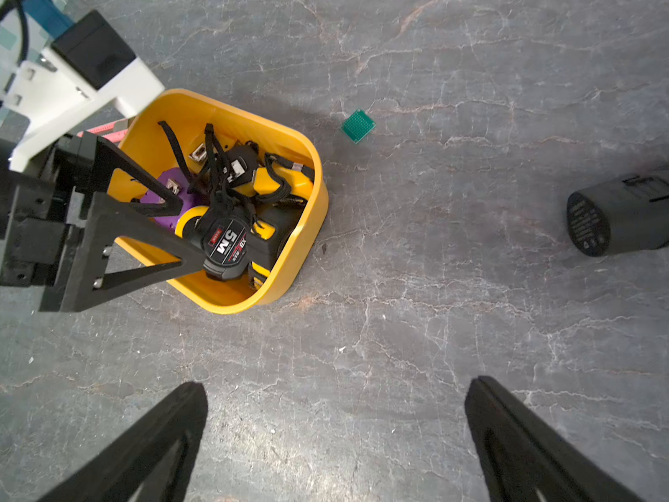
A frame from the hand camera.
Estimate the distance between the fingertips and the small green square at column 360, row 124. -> 279 millimeters in a straight line.
